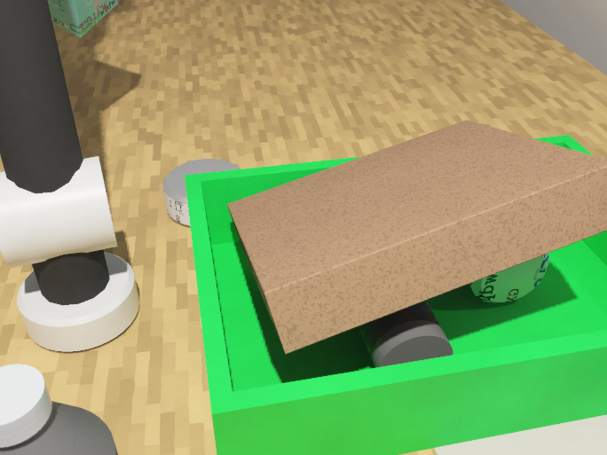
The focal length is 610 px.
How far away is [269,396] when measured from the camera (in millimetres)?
353

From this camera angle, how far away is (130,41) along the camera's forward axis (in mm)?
1037

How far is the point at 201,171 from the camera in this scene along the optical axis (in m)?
0.629

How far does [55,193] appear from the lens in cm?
41.8

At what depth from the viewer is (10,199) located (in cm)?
41.1

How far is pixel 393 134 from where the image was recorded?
30.38 inches

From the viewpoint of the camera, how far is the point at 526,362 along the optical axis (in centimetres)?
37.8

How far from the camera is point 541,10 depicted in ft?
4.049

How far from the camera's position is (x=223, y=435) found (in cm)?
35.6

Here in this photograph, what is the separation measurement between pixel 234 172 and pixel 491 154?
223 mm

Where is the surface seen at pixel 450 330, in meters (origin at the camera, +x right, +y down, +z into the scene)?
(0.118, 0.083, 0.496)

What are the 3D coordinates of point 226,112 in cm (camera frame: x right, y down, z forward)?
(-10.3, -15.5, 82.0)

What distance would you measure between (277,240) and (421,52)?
68.4 centimetres

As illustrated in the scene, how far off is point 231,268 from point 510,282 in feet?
0.789

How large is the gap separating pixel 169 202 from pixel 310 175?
0.155m

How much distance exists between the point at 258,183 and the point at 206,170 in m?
0.099

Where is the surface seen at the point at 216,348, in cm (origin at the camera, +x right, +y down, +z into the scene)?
(-5.5, 7.5, 38.3)

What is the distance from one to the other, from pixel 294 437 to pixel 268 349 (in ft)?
0.369
